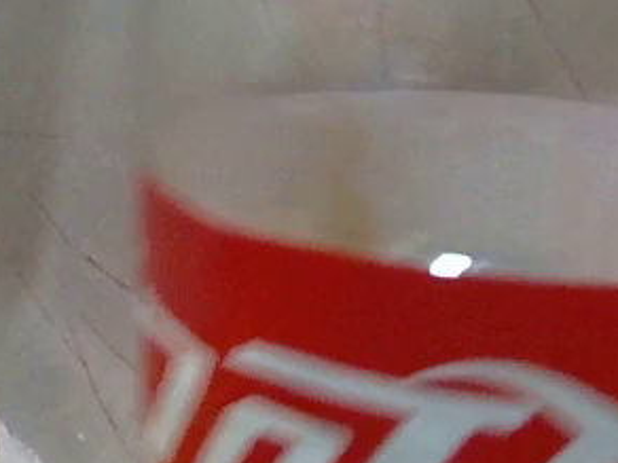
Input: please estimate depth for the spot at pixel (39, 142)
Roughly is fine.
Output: 92 mm from the camera.
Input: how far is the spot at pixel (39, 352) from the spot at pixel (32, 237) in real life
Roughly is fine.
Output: Approximately 14 mm.
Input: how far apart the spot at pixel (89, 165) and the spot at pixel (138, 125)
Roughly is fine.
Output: The distance is about 7 mm.
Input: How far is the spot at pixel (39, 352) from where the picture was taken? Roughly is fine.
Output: It's about 99 mm away.
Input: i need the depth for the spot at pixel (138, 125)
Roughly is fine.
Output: It's about 94 mm away.
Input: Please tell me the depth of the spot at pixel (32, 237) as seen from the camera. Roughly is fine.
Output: The spot at pixel (32, 237) sits about 95 mm away.
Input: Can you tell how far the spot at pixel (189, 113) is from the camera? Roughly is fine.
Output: Roughly 95 mm.
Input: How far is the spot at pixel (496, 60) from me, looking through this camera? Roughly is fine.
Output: 102 mm, roughly.
